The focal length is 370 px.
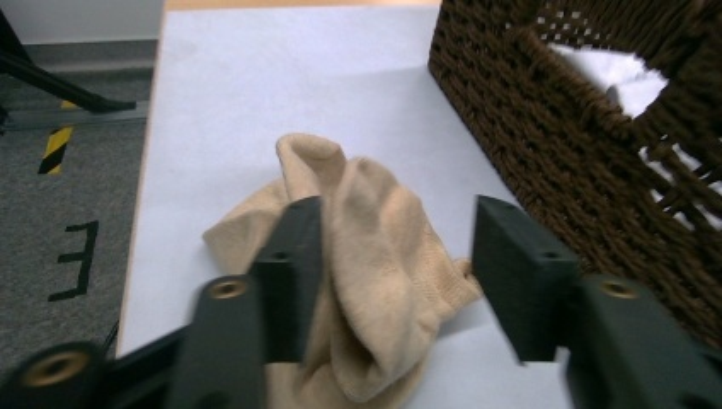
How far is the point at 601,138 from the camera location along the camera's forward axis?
15.7 centimetres

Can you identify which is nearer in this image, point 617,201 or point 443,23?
point 617,201

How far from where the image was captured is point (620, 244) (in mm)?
157

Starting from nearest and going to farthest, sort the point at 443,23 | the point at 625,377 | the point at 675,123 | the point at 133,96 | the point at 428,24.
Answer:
the point at 625,377
the point at 675,123
the point at 443,23
the point at 428,24
the point at 133,96

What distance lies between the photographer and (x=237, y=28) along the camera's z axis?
1.030 feet

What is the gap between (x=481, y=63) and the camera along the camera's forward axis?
0.229 m

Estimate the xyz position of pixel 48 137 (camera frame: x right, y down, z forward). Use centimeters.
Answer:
(-94.1, -20.3, 110.1)

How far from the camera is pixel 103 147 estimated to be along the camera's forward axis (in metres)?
1.090

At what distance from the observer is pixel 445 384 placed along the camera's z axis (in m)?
0.150

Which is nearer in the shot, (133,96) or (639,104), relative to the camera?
(639,104)

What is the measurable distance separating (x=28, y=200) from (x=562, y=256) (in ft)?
4.175

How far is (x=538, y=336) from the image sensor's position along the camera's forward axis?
0.074m

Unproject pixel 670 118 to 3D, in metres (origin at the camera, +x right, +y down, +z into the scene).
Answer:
(0.109, -0.031, 0.130)

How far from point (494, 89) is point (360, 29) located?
163 millimetres

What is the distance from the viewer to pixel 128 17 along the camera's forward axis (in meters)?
1.238

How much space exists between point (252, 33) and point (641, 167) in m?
0.292

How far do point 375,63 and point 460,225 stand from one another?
0.532 ft

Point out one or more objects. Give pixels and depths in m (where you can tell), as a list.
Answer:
- top tan sock (375,247)
- basket wall (579,145): 0.168 m
